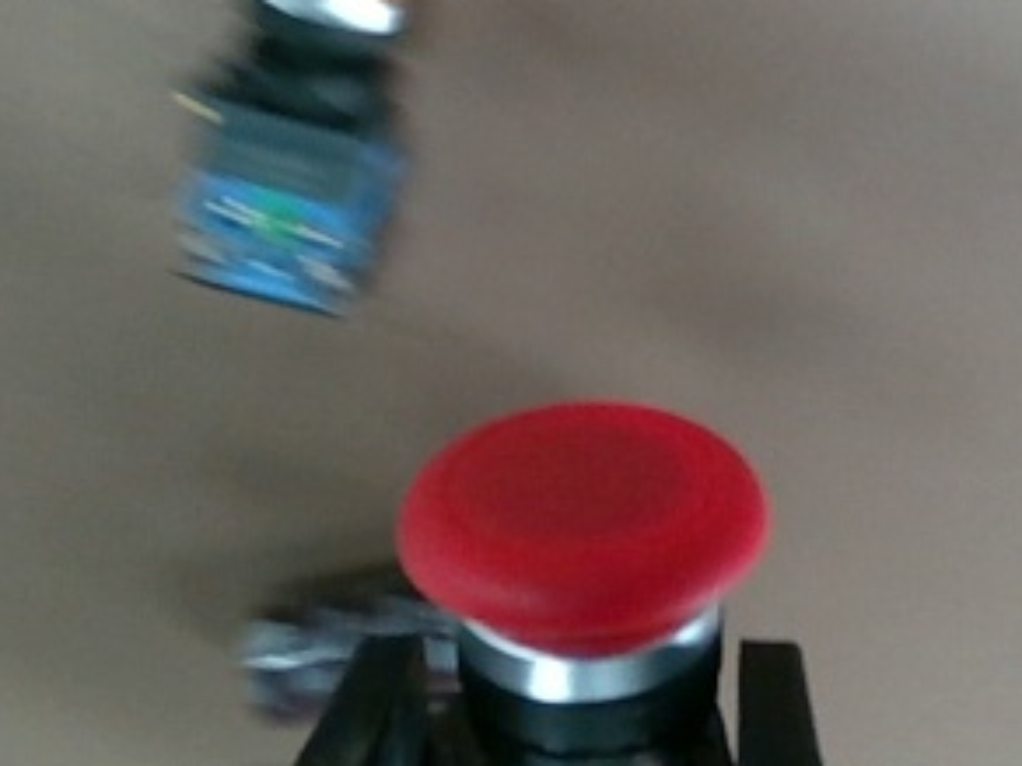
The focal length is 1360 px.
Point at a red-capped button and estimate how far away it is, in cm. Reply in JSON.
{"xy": [579, 526], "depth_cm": 14.4}
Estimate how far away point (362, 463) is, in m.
0.317
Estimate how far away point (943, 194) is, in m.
0.293
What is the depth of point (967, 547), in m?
0.323
